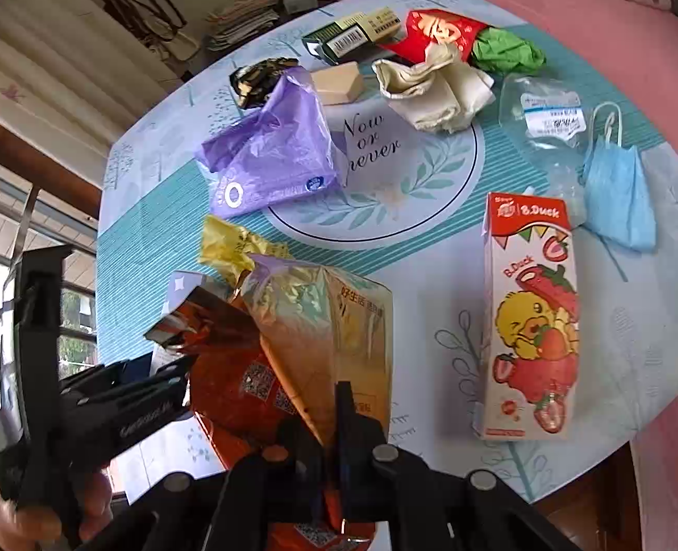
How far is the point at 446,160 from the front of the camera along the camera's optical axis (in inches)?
9.26

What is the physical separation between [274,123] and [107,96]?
1.912ft

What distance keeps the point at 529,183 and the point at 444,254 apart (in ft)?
0.309

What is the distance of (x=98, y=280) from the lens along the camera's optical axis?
35.0 centimetres

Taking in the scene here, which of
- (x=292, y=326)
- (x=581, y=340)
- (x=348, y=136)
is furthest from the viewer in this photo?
(x=348, y=136)

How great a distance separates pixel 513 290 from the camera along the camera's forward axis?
0.150 m

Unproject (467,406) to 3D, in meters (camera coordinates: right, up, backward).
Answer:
(0.081, -0.080, -0.174)

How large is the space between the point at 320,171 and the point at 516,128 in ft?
0.573

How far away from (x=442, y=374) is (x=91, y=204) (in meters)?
0.919

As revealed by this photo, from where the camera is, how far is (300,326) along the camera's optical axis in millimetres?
114

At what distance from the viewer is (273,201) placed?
0.839ft

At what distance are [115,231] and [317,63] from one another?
0.356 meters

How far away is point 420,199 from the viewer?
231 mm

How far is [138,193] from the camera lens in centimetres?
37.3

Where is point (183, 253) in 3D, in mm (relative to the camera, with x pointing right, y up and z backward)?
(-158, 26, -298)

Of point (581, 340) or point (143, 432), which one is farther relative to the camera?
point (581, 340)

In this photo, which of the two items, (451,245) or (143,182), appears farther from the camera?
(143,182)

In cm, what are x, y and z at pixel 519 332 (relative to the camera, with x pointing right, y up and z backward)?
(9.3, -2.7, -14.3)

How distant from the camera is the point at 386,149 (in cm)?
25.6

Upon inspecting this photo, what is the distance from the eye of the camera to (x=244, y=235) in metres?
0.224

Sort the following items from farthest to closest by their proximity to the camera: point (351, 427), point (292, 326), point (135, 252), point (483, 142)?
point (135, 252)
point (483, 142)
point (292, 326)
point (351, 427)

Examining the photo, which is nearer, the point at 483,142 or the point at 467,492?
the point at 467,492

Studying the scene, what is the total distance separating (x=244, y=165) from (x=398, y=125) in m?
0.140
